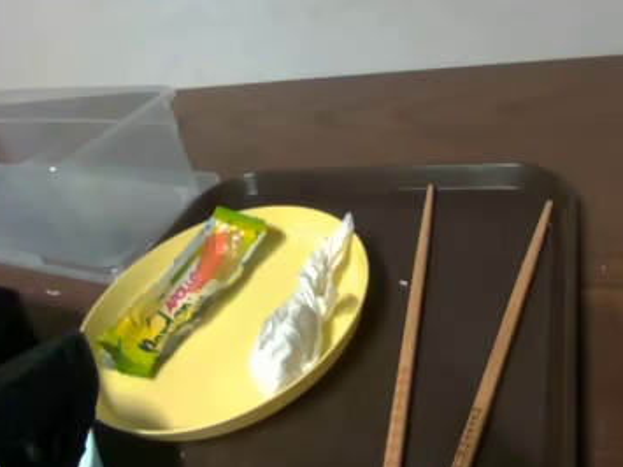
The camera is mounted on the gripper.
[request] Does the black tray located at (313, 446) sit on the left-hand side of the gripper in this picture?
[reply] Yep.
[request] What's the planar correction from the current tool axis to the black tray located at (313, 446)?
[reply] Move 0.025 meters left and 0.160 meters down.
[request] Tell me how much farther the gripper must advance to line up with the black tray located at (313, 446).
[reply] 0.119 meters or so.
